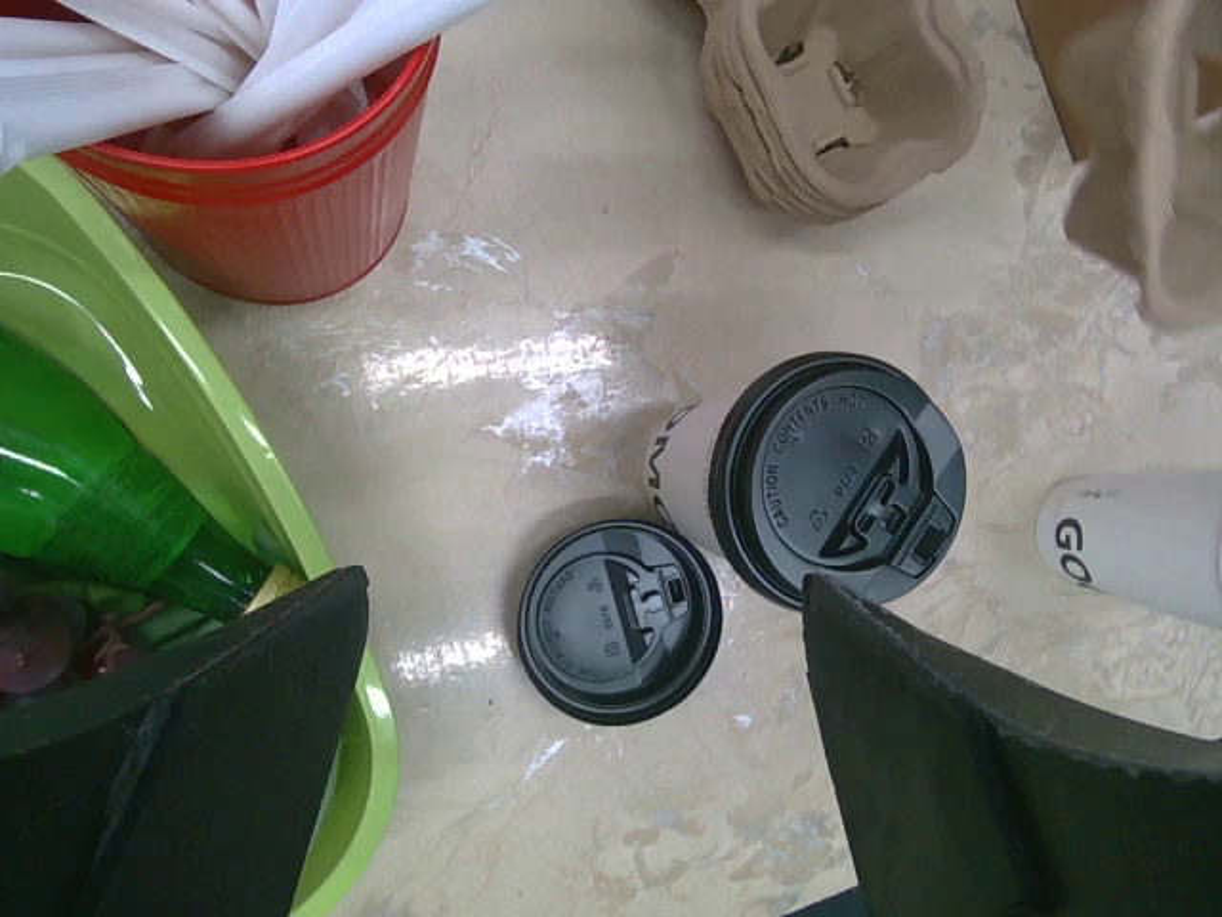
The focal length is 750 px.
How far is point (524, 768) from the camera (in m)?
0.333
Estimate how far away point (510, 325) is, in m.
0.326
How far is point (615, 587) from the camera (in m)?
0.336
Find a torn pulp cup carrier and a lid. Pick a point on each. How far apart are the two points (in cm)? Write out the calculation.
Torn pulp cup carrier: pixel (842, 104), depth ≈ 33.5 cm
Lid: pixel (621, 602), depth ≈ 33.7 cm
Difference in the image plane ≈ 24.7 cm
Depth difference = 33.7 − 33.5 = 0.2 cm
Distance = √(difference in the image plane² + depth difference²) = √(24.7² + 0.2²) = 24.7 cm
